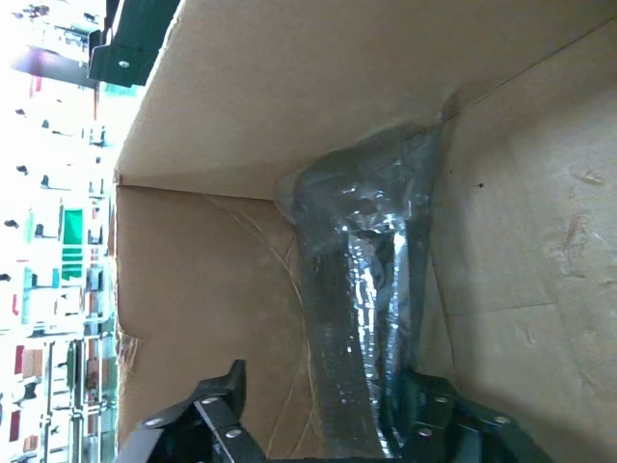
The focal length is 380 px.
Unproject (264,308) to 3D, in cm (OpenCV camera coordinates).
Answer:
(-3.1, 5.9, 28.7)

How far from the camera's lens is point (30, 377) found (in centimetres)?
534.2

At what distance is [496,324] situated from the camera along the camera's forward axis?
19.6 centimetres

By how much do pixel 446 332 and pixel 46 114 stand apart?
724.5cm

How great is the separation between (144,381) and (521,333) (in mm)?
212

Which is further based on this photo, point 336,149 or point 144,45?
point 144,45

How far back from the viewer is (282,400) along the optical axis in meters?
0.273

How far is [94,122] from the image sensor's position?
617.5cm

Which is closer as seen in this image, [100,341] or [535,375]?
[535,375]

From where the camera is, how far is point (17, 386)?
17.305 feet

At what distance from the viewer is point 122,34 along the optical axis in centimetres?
35.7

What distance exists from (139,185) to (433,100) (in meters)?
0.195

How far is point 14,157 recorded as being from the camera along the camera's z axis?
18.379 feet

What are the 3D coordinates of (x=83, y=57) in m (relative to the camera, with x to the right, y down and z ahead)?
(-3.612, -2.798, 6.072)

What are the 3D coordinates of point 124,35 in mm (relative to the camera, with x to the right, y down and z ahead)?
(-173, -186, 358)

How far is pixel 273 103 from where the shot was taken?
19.0 centimetres

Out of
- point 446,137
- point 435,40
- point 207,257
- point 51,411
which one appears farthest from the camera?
point 51,411

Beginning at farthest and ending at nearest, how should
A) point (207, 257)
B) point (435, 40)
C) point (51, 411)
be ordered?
point (51, 411), point (207, 257), point (435, 40)

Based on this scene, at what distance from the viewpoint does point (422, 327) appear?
23.3 cm

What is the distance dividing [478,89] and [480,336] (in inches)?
5.18

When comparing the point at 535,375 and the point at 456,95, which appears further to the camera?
the point at 456,95

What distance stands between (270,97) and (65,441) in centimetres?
696.4

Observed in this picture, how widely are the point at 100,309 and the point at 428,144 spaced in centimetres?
665.4
